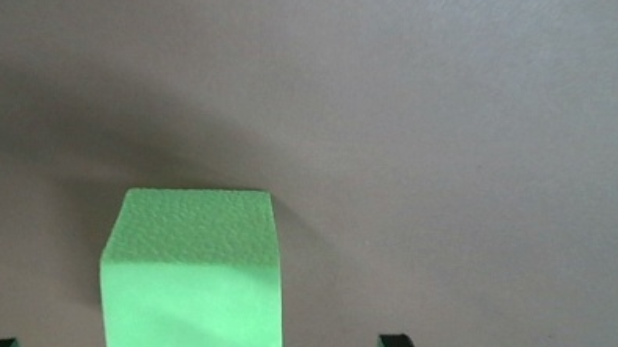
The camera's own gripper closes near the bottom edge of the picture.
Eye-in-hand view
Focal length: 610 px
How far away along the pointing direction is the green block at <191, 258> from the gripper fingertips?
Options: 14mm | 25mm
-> 25mm
